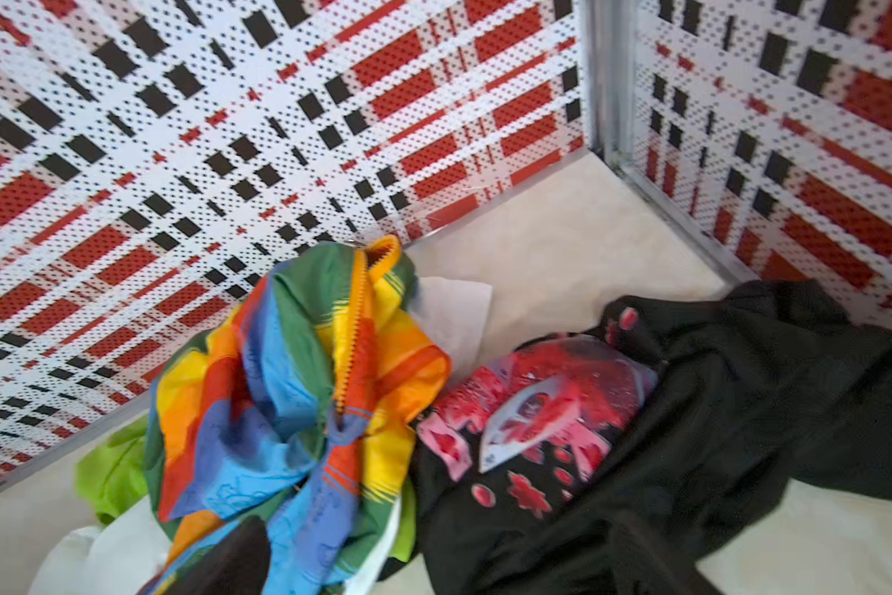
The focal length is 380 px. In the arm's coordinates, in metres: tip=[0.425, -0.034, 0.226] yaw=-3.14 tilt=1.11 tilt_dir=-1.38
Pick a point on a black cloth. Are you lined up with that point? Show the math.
Black cloth: at (776, 401)
Spot straight below the gripper: (539, 576)
Offset right in the image ~ 0.154 m
Offset up in the image ~ 0.082 m
Image right, in the arm's axes = (cos(yaw), sin(yaw)) = (cos(-3.14), sin(-3.14)) = (-1.000, -0.002)
Image up, in the arm's axes = (-sin(yaw), cos(yaw)) = (0.002, -1.000)
Move = offset right * image right + offset up * image up = 0.154 * (-1.000, -0.002) + 0.082 * (0.002, -1.000) = (-0.154, -0.082) m
Target = tip + move = (0.425, -0.034) + (-0.154, -0.082) = (0.271, -0.116) m
Distance to move = sqrt((-0.154)**2 + (-0.082)**2) = 0.174 m
Lined up (within 0.02 m)? 0.174 >= 0.02, so no
